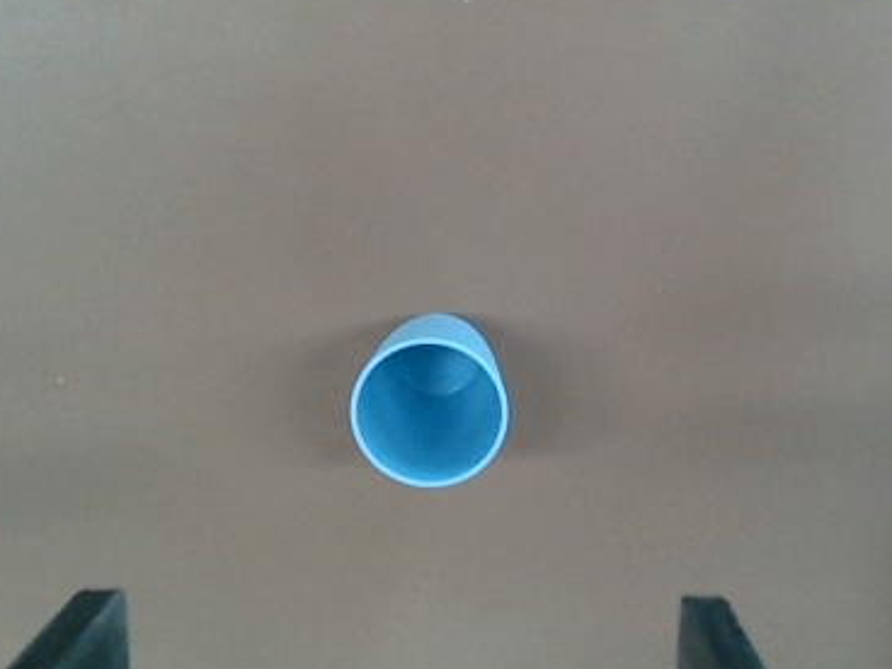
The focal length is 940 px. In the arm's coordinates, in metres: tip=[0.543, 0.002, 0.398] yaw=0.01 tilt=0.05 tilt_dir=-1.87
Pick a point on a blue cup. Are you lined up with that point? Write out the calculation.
Blue cup: at (427, 406)
Going straight down, the gripper lands at: (459, 265)
Error right in the image ≈ -0.020 m
Error up in the image ≈ -0.081 m
Image right, in the arm's axes = (cos(yaw), sin(yaw)) = (cos(0.01), sin(0.01)) = (1.000, 0.010)
Image up, in the arm's axes = (-sin(yaw), cos(yaw)) = (-0.010, 1.000)
Move = error right × image right + error up × image up = -0.020 × (1.000, 0.010) + (-0.081) × (-0.010, 1.000) = (-0.019, -0.081) m
New position = tip + move = (0.543, 0.002) + (-0.019, -0.081) = (0.524, -0.079) m
Length of the move = √((-0.019)² + (-0.081)²) = 0.083 m
Lined up (within 0.02 m)? 0.083 ≥ 0.02, so no
